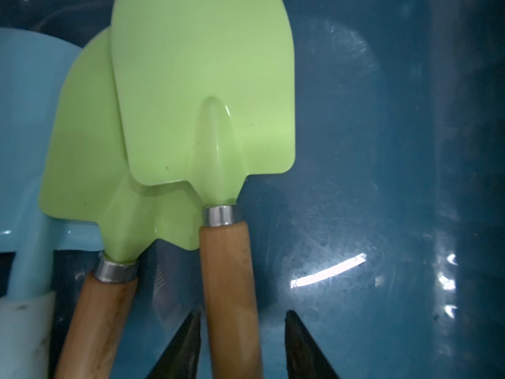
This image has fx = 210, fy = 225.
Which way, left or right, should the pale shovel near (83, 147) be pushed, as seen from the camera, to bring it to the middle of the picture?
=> Right.
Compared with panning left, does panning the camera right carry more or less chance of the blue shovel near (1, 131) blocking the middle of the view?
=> Less.
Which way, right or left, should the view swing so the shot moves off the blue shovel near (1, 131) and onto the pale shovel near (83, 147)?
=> Right.
